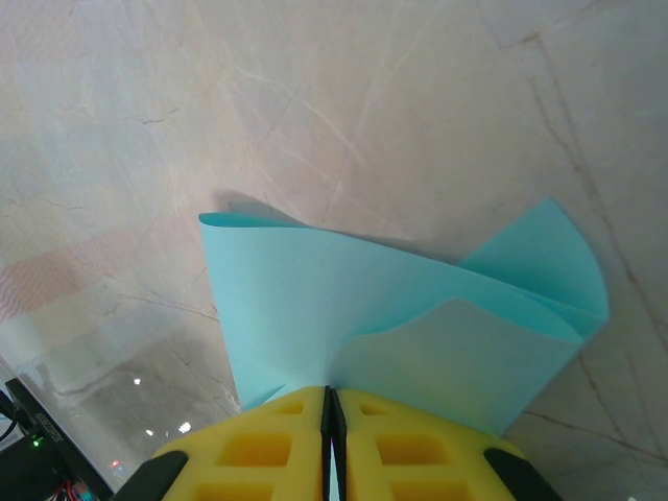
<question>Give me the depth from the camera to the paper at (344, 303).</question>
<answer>about 78 millimeters</answer>
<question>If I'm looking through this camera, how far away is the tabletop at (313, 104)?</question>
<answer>about 66 millimeters</answer>
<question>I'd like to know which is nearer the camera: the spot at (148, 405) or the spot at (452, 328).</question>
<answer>the spot at (452, 328)</answer>
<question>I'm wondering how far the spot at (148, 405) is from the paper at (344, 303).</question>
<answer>about 145 millimeters</answer>
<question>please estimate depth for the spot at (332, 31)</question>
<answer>about 59 millimeters</answer>
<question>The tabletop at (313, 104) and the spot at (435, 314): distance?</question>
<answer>about 39 millimeters</answer>
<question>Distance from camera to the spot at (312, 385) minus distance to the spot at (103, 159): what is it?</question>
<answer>about -22 millimeters</answer>
